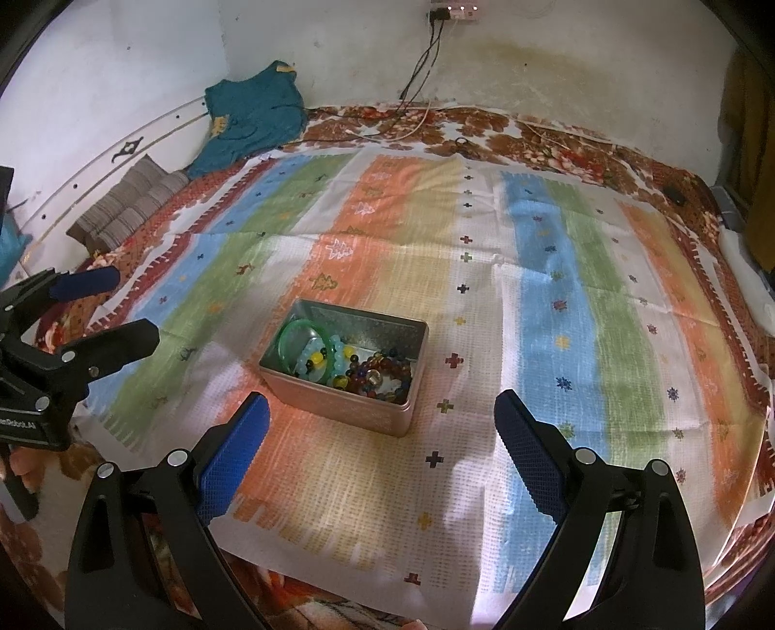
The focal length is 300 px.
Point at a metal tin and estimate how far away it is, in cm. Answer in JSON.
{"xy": [364, 329], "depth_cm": 30.7}
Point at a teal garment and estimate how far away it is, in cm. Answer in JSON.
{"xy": [265, 105], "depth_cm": 82.4}
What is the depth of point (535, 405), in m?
0.276
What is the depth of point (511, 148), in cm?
71.4
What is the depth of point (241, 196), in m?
0.611
